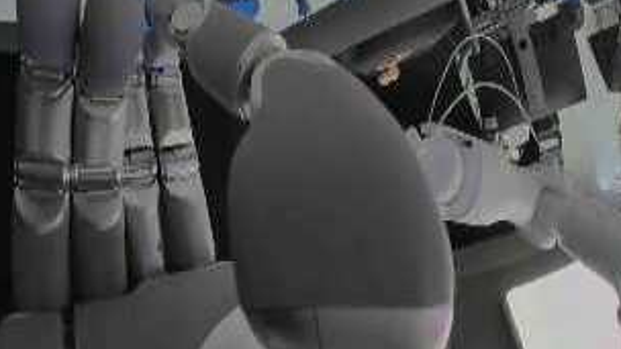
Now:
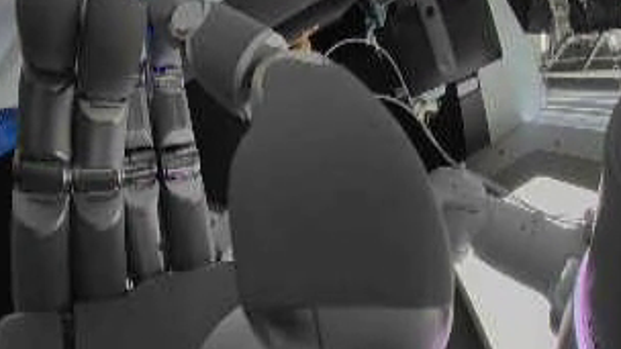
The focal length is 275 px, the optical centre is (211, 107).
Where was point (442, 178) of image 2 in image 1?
[538, 166]
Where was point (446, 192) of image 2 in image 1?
[542, 175]
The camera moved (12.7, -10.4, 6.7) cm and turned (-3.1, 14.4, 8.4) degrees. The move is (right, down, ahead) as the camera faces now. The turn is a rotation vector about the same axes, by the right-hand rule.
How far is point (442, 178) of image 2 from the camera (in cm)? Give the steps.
In image 1: (538, 166)
Lens distortion: too large to triangulate
Depth by eye: about 33.8 cm
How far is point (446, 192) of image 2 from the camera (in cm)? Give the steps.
In image 1: (542, 175)
Lens distortion: too large to triangulate
Depth by eye: about 31.4 cm
